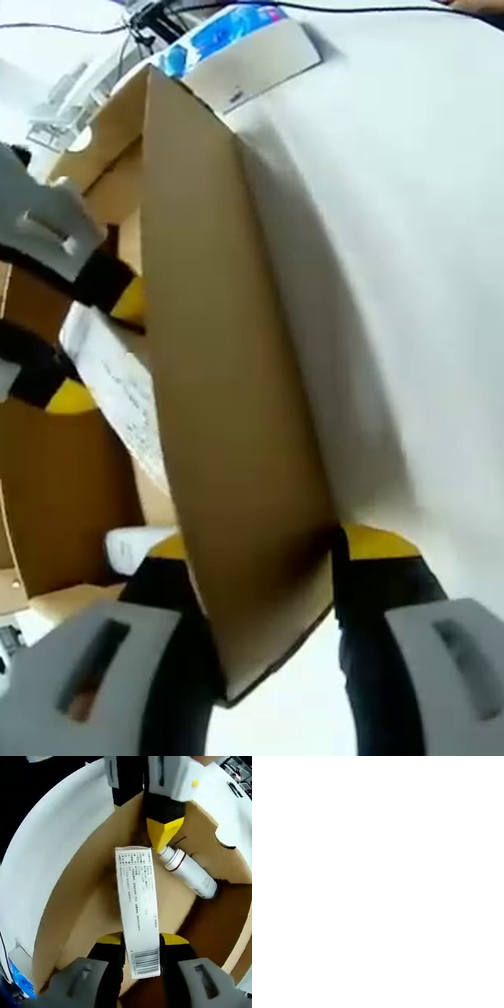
1. Depth reading at the long white labelled pack at (x=137, y=908)? Answer in a sentence.
In camera coordinates, the long white labelled pack at (x=137, y=908) has a depth of 78 mm.
2. Depth reading at the small white tube at (x=190, y=871)? Answer in a sentence.
In camera coordinates, the small white tube at (x=190, y=871) has a depth of 120 mm.
3. Depth reading at point (x=133, y=887)? Answer in a sentence.
In camera coordinates, point (x=133, y=887) has a depth of 79 mm.
4. Depth reading at point (x=212, y=874)? Answer in a sentence.
In camera coordinates, point (x=212, y=874) has a depth of 119 mm.
5. Depth reading at point (x=193, y=821)? Answer in a sentence.
In camera coordinates, point (x=193, y=821) has a depth of 76 mm.
6. Depth reading at point (x=55, y=937)? Answer in a sentence.
In camera coordinates, point (x=55, y=937) has a depth of 84 mm.
7. depth from camera for point (x=73, y=911)
Answer in a sentence.
From the lens, point (x=73, y=911) is about 103 mm away.
8. What's the camera depth reading for point (x=109, y=903)? Answer in a sentence.
The distance from the camera to point (x=109, y=903) is 138 mm.
